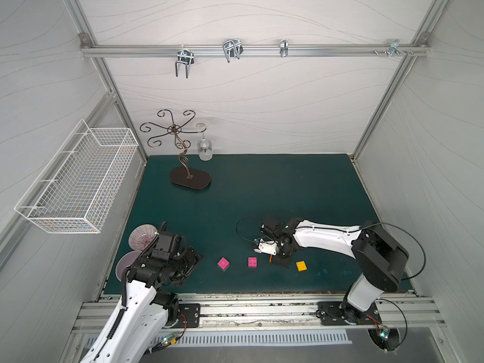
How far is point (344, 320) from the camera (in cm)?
73.9
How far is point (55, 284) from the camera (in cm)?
66.3
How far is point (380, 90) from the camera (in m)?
0.977
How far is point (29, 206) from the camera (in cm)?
56.3
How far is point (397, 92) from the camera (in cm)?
94.8
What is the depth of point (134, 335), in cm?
54.2
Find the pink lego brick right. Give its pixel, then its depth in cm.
(252, 261), 85.3 cm
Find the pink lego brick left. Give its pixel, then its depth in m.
(223, 263), 0.825 m
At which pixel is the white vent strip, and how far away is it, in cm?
(182, 338), 71.2 cm
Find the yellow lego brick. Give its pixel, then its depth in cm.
(301, 265), 85.6 cm
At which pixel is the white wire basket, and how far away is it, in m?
(76, 192), 0.692 m
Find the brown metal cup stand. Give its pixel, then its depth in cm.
(185, 176), 111.6 cm
